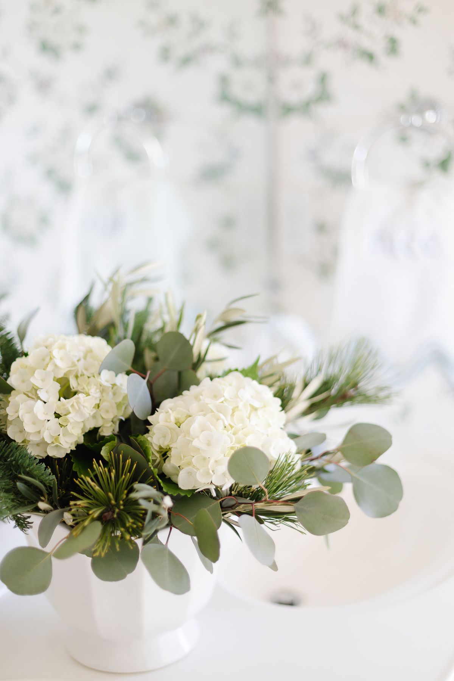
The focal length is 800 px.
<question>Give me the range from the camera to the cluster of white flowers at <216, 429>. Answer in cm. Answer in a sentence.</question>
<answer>From the viewpoint of this photo, the cluster of white flowers at <216, 429> is 85.7 centimeters away.</answer>
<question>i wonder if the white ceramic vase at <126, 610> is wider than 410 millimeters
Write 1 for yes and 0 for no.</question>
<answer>0</answer>
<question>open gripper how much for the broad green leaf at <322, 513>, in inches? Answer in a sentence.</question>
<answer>The broad green leaf at <322, 513> has a width of 1.8 inches.</answer>
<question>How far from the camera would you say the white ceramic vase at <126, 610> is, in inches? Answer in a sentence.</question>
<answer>Looking through the camera, the white ceramic vase at <126, 610> is about 37.2 inches away.</answer>
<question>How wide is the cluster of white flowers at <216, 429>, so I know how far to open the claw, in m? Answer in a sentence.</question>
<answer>The real width of the cluster of white flowers at <216, 429> is roughly 0.146 meters.</answer>
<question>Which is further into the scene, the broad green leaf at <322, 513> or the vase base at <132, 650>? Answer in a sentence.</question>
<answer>Of the broad green leaf at <322, 513> and the vase base at <132, 650>, the one with the larger depth is the vase base.</answer>
